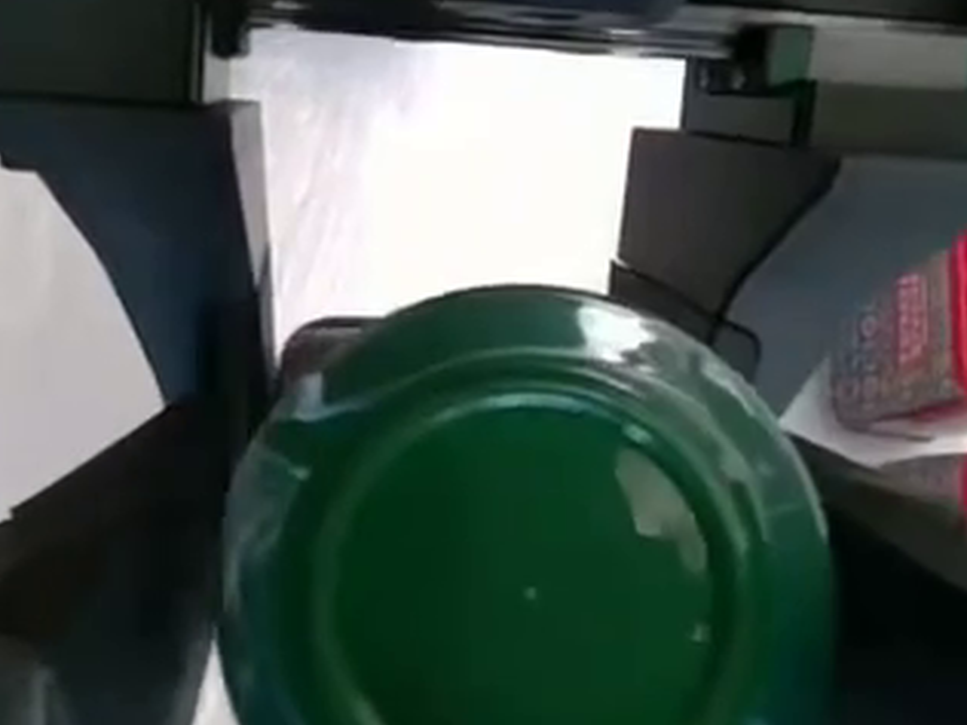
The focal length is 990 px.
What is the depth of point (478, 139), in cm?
41.1
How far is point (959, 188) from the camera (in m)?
0.107
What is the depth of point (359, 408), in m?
0.072
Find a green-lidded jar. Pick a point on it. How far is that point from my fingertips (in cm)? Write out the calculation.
Where the fingertips would meet: pixel (452, 434), depth ≈ 10.9 cm
Green-lidded jar: pixel (533, 601), depth ≈ 7.0 cm
Ahead = object depth - fingertip depth = 7.0 - 10.9 = -3.9 cm
Right of the fingertips ≈ 0.2 cm
Down from the fingertips ≈ 0.5 cm
Distance = √(ahead² + right² + down²) = √((-3.9)² + 0.2² + 0.5²) = 3.9 cm
